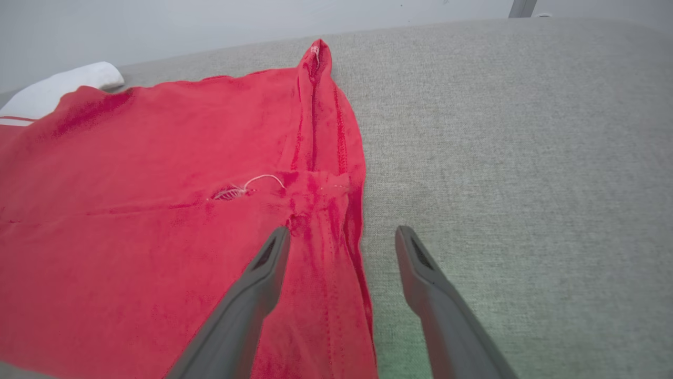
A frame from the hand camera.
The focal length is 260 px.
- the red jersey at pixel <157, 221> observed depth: 6.3 in
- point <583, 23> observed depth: 9.7 in
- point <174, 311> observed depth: 5.3 in
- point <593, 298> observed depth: 4.7 in
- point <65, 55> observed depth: 17.9 in
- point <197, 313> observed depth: 5.2 in
